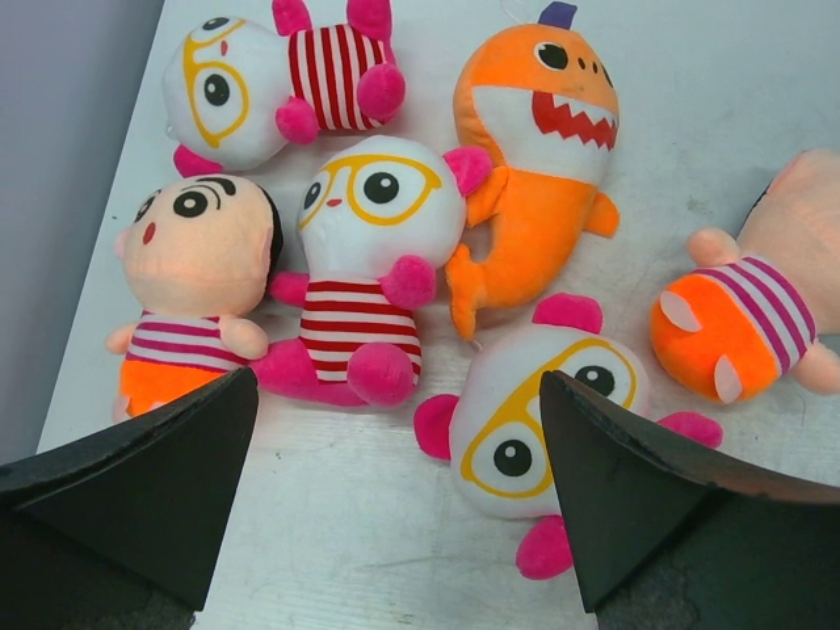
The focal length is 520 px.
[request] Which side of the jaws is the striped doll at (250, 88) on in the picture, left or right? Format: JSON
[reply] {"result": "left"}
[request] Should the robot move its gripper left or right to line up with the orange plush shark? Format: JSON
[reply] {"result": "right"}
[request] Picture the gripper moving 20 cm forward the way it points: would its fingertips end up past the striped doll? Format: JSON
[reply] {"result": false}
